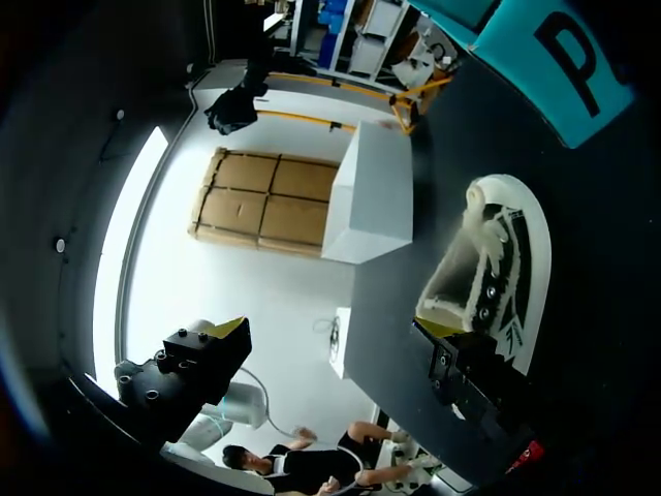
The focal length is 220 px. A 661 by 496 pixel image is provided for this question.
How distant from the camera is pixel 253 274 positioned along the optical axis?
156.9cm

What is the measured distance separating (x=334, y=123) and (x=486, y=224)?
1.468m

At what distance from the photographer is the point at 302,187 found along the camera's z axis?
5.410ft

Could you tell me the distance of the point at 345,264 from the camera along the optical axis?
5.504 feet

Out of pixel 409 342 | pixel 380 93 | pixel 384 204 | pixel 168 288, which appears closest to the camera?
pixel 409 342

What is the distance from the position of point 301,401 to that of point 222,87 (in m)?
3.016

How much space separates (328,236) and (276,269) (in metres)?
0.951

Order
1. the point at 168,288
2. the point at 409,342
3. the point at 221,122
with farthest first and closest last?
the point at 168,288 → the point at 221,122 → the point at 409,342

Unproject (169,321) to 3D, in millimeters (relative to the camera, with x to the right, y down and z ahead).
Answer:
(-1323, 637, 1354)

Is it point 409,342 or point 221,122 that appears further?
point 221,122

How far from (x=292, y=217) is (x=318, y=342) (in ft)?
3.139

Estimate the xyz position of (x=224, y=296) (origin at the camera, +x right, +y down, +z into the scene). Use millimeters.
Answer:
(-809, 393, 1495)

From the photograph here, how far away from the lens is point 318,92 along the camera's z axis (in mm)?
1783

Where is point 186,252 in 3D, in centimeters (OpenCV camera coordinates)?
(-118.6, 6.7, 151.3)

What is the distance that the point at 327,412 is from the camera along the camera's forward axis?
4.586ft

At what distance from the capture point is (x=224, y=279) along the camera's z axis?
1523mm

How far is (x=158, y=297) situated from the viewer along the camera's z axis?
138.1 cm

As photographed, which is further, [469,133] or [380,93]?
[380,93]

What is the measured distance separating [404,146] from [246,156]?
1.572 m

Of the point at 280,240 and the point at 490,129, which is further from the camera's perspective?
the point at 280,240

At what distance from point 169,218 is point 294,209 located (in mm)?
1166

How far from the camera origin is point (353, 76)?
5.592ft

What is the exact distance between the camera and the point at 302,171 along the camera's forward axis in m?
1.688
